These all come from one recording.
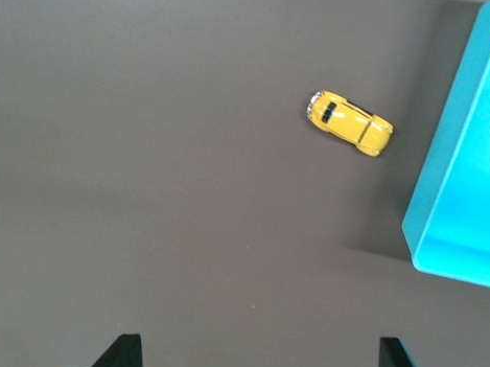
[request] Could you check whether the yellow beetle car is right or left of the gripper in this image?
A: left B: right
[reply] B: right
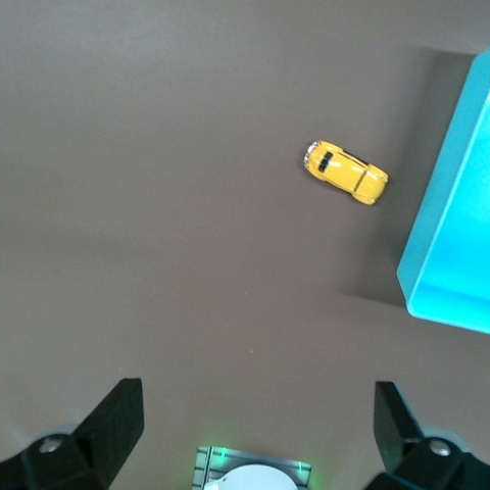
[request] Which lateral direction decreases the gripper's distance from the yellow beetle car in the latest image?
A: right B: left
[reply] A: right
